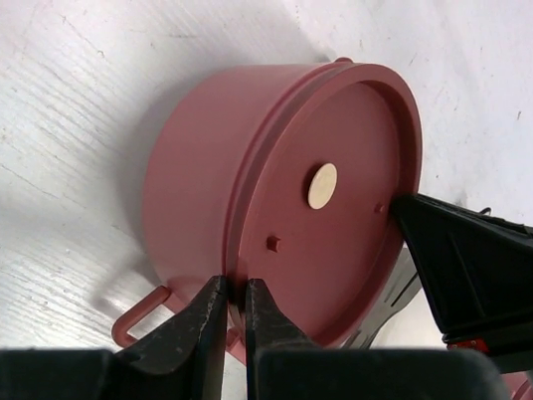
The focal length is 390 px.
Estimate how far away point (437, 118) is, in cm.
34.6
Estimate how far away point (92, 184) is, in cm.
18.9
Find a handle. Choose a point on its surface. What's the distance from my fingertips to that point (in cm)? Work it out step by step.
Where the fingertips would meet: pixel (238, 286), depth ≈ 14.9 cm
Handle: pixel (161, 294), depth ≈ 20.3 cm
Ahead = object depth - fingertip depth = 20.3 - 14.9 = 5.4 cm
Right of the fingertips ≈ -4.2 cm
Down from the fingertips ≈ 1.0 cm
Straight-line distance = √(ahead² + right² + down²) = √(5.4² + (-4.2)² + 1.0²) = 6.9 cm
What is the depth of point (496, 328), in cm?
19.6
